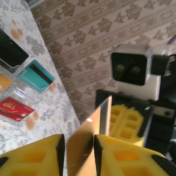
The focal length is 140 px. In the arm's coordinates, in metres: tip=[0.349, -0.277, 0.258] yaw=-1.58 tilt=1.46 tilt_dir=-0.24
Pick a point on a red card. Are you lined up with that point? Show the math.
Red card: at (15, 110)
Where the gripper would land if lowered vertically: (79, 140)
Gap right in the picture: about 0.083 m, ignoring height (the point only appears left of the landing spot because of the viewpoint)
Gap up in the picture: about 0.174 m
Picture right, in the arm's axes = (cos(yaw), sin(yaw)) = (cos(-1.58), sin(-1.58)) = (-0.009, -1.000)
Picture up, in the arm's axes = (-sin(yaw), cos(yaw)) = (1.000, -0.009)
Move = gap right * picture right + gap up * picture up = 0.083 * (-0.009, -1.000) + 0.174 * (1.000, -0.009) = (0.173, -0.085) m
Target = tip + move = (0.349, -0.277) + (0.173, -0.085) = (0.522, -0.362) m
Distance to move = sqrt(0.173^2 + (-0.085)^2) = 0.193 m
Lined up (within 0.02 m)? 0.193 >= 0.02, so no
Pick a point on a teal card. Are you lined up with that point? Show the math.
Teal card: at (35, 77)
Where the gripper would land if lowered vertically: (79, 140)
Gap right in the picture: about 0.059 m, ignoring height (the point only appears left of the landing spot because of the viewpoint)
Gap up in the picture: about 0.234 m
Picture right, in the arm's axes = (cos(yaw), sin(yaw)) = (cos(-1.58), sin(-1.58)) = (-0.009, -1.000)
Picture up, in the arm's axes = (-sin(yaw), cos(yaw)) = (1.000, -0.009)
Move = gap right * picture right + gap up * picture up = 0.059 * (-0.009, -1.000) + 0.234 * (1.000, -0.009) = (0.233, -0.061) m
Target = tip + move = (0.349, -0.277) + (0.233, -0.061) = (0.582, -0.338) m
Distance to move = sqrt(0.233^2 + (-0.061)^2) = 0.241 m
Lined up (within 0.02 m)? 0.241 >= 0.02, so no
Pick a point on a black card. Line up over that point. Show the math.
Black card: at (2, 47)
Where the gripper would land if lowered vertically: (79, 140)
Gap right in the picture: about -0.042 m
Gap up in the picture: about 0.208 m
Picture right, in the arm's axes = (cos(yaw), sin(yaw)) = (cos(-1.58), sin(-1.58)) = (-0.009, -1.000)
Picture up, in the arm's axes = (-sin(yaw), cos(yaw)) = (1.000, -0.009)
Move = gap right * picture right + gap up * picture up = -0.042 * (-0.009, -1.000) + 0.208 * (1.000, -0.009) = (0.208, 0.040) m
Target = tip + move = (0.349, -0.277) + (0.208, 0.040) = (0.557, -0.237) m
Distance to move = sqrt(0.208^2 + 0.040^2) = 0.212 m
Lined up before moving (within 0.02 m)? 0.212 >= 0.02, so no
